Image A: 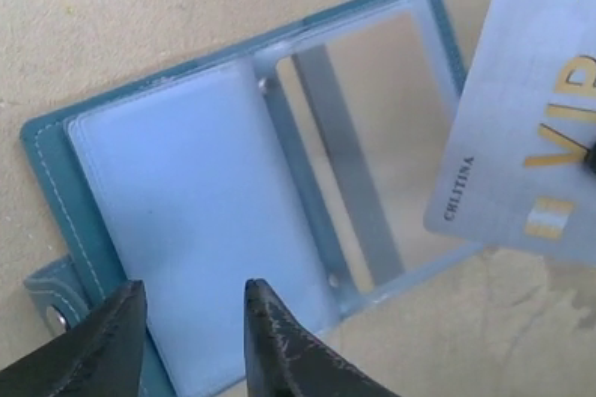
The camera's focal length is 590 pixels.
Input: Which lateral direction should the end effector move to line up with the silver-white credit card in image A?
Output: Right
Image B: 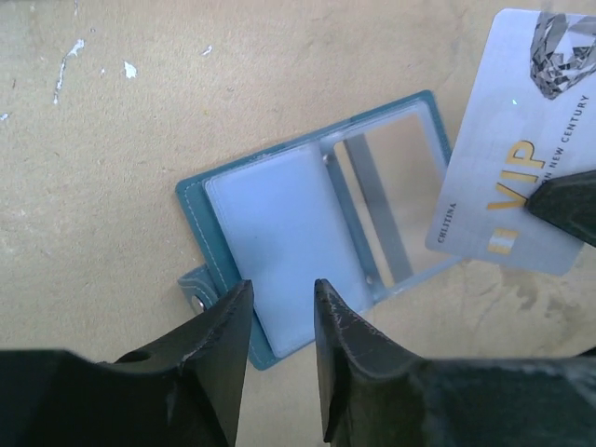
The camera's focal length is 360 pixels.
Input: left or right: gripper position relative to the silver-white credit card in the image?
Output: Left
